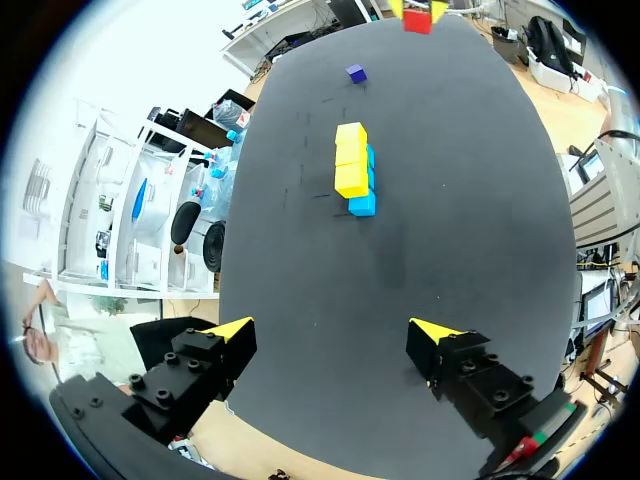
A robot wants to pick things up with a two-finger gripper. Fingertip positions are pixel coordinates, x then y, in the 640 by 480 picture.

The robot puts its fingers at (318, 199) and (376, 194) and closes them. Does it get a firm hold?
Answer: No

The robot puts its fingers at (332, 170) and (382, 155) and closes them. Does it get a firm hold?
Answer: Yes

